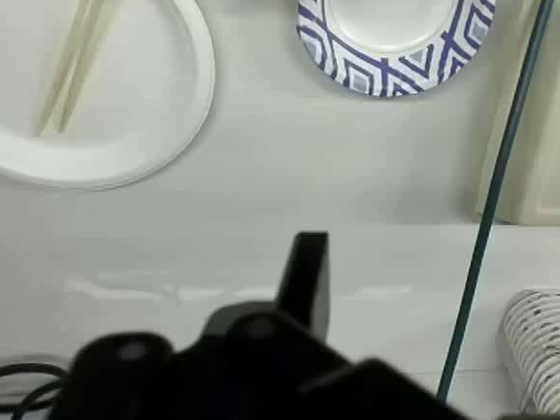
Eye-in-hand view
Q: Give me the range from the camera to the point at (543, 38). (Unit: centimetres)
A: 49.5 cm
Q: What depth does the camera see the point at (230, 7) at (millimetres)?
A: 546 mm
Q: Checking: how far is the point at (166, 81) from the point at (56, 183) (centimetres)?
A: 13.1 cm
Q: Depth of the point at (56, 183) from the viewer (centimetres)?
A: 62.2 cm
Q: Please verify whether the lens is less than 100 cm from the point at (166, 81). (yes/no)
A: yes
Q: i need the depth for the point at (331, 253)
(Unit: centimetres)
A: 69.1 cm
